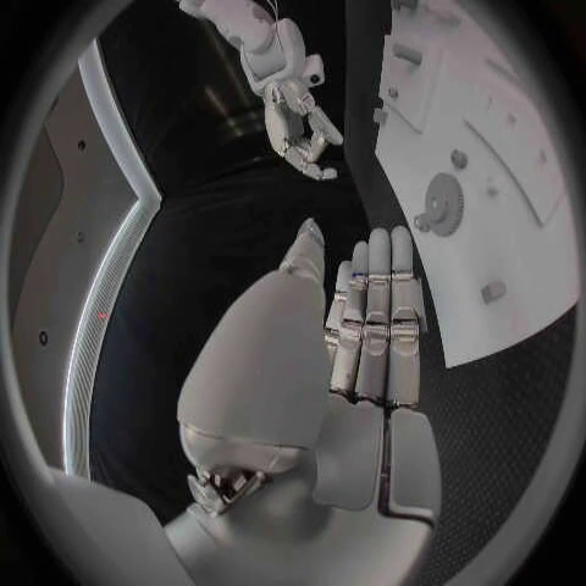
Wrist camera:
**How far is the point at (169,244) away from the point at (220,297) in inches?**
29.1 inches

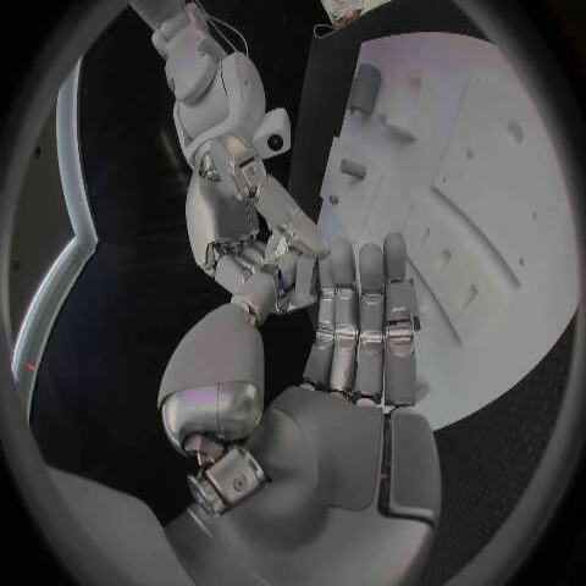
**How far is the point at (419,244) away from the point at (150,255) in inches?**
56.4 inches

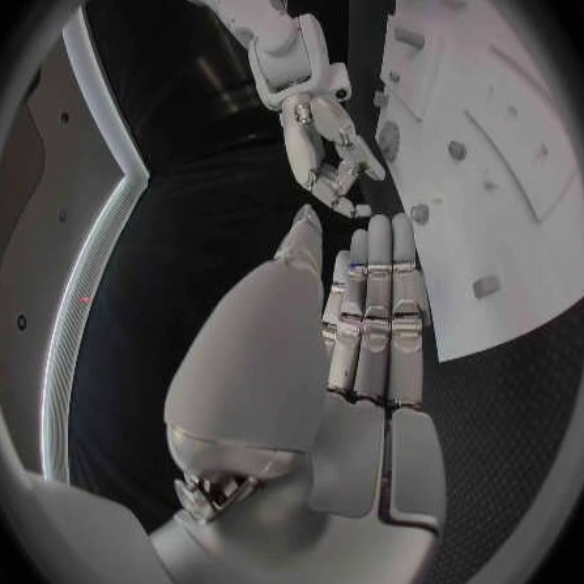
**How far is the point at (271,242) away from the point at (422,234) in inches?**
26.9 inches

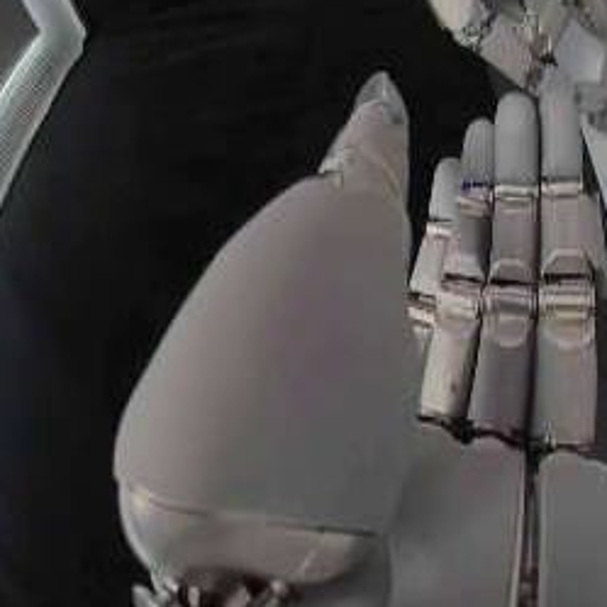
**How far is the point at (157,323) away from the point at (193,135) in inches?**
18.1 inches

